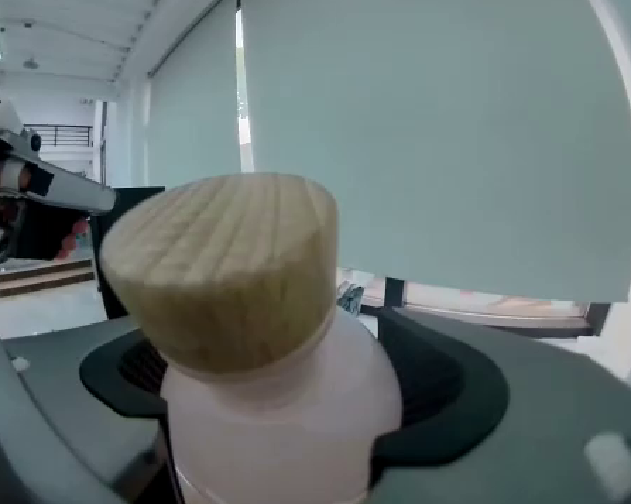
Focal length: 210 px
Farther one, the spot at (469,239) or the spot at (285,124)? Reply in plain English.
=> Of the spot at (469,239) and the spot at (285,124), the one farther from the camera is the spot at (285,124).
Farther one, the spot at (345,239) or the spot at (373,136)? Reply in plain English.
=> Of the spot at (345,239) and the spot at (373,136), the one farther from the camera is the spot at (345,239).
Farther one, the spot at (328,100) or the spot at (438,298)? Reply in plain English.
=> Of the spot at (328,100) and the spot at (438,298), the one farther from the camera is the spot at (438,298).
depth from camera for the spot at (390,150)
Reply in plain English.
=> The distance from the camera to the spot at (390,150) is 72.3 cm.
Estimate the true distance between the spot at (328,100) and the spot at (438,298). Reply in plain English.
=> Going straight from the spot at (328,100) to the spot at (438,298) covers 101.9 cm.
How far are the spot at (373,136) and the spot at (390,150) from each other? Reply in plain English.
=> The direct distance between the spot at (373,136) and the spot at (390,150) works out to 8.9 cm.
